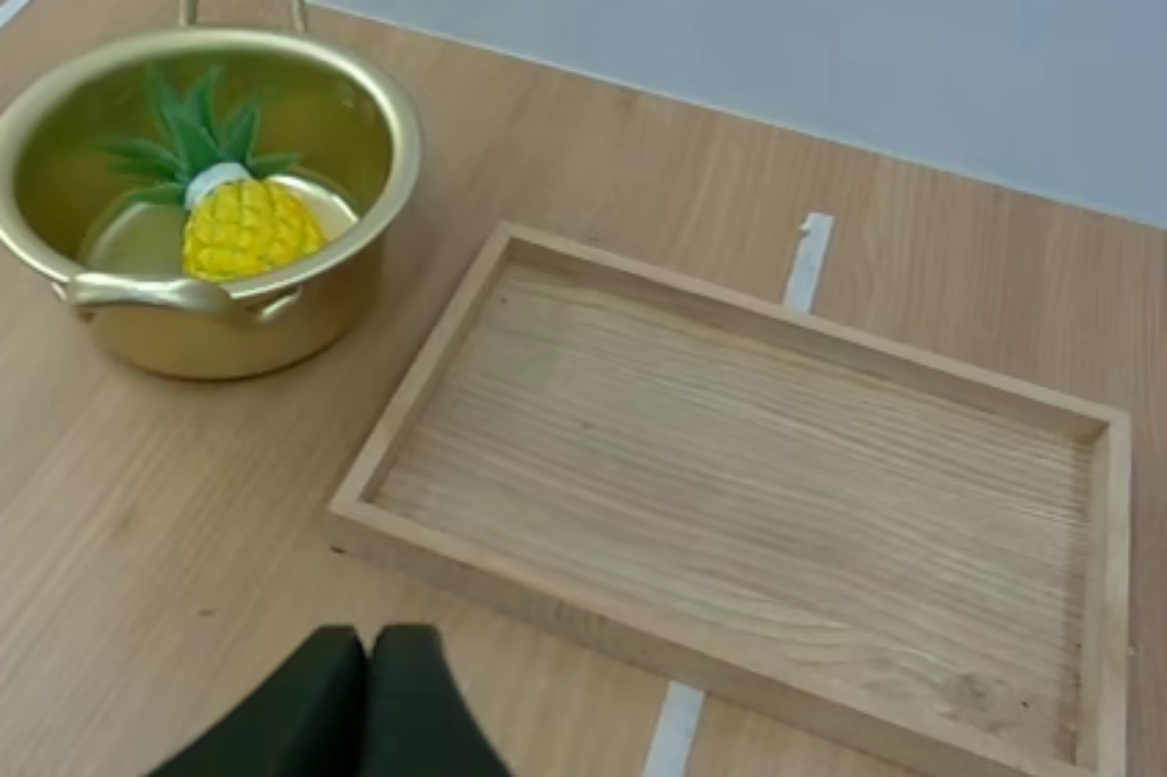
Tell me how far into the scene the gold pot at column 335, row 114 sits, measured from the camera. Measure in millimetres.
It's about 457 mm away.

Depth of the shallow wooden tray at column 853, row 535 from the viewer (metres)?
I'd say 0.384 m.

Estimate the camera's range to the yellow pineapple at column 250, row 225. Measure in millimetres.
404 mm.

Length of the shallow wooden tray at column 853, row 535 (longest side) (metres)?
That's around 0.260 m.

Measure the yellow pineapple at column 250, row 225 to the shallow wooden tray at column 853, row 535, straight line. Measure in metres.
The distance is about 0.249 m.

